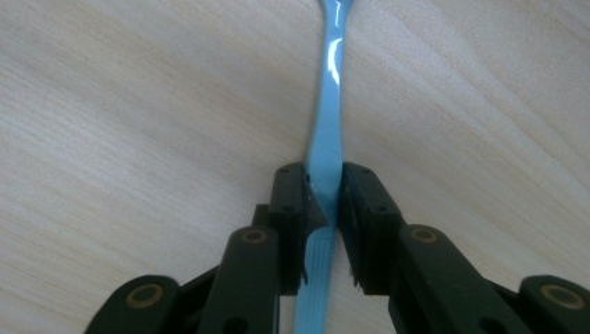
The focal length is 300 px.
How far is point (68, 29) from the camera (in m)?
0.096
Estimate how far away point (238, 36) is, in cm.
9.8
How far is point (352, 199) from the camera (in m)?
0.086
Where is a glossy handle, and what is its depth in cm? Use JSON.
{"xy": [329, 105], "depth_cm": 10.7}
